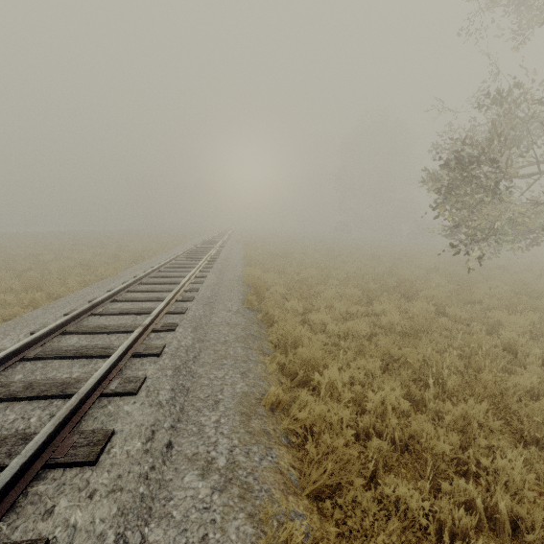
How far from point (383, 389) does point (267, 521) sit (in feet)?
9.36

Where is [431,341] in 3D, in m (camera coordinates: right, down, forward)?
(3.54, 1.53, 6.67)

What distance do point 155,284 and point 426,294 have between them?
29.2ft

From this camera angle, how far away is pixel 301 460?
3.44m

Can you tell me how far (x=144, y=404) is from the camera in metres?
3.63

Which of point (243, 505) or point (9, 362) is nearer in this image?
point (243, 505)

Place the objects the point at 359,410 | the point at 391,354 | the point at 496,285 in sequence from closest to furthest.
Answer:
the point at 359,410
the point at 391,354
the point at 496,285

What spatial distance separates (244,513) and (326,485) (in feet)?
3.07

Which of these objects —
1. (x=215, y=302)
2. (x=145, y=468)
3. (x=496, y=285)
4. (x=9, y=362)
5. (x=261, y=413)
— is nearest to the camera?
(x=145, y=468)

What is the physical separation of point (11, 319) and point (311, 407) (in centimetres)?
782

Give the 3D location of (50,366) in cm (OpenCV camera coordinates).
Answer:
(-318, 136, 453)

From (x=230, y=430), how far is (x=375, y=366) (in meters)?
3.02

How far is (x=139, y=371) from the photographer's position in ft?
14.4

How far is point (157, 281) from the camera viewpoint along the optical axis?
10181 mm

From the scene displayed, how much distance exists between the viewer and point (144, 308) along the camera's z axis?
23.6 ft

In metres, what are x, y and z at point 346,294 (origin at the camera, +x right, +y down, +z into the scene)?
(2.62, 0.77, 10.58)

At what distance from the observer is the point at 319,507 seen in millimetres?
2770

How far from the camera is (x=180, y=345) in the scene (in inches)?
209

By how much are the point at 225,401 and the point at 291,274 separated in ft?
30.2

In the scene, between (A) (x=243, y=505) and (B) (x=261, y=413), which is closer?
(A) (x=243, y=505)

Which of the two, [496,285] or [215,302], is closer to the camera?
[215,302]

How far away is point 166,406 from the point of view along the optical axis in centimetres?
369
